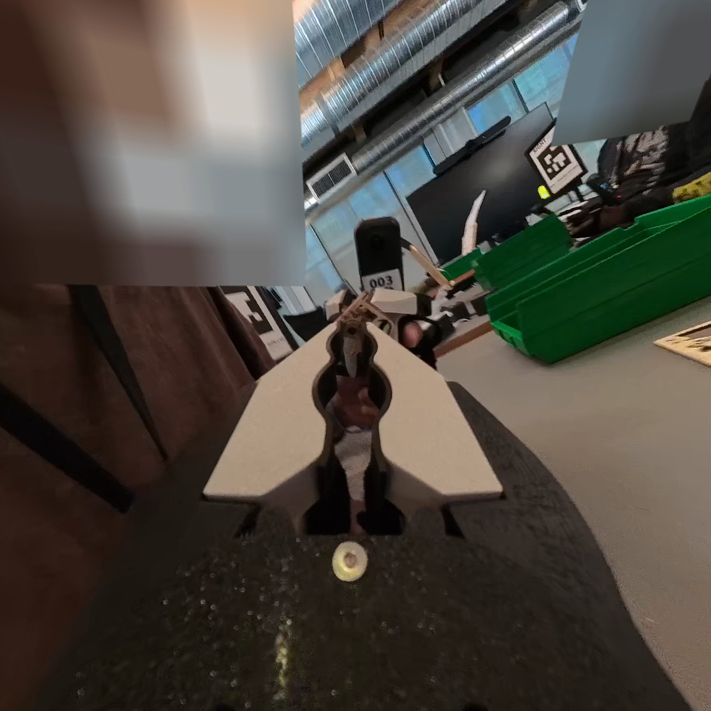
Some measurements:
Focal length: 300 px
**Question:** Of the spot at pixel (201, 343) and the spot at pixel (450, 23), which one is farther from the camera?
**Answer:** spot at pixel (450, 23)

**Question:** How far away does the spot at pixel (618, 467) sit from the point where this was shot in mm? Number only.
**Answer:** 221

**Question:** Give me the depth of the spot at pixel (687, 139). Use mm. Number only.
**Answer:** 875

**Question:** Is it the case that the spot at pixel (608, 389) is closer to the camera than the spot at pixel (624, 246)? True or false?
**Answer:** true

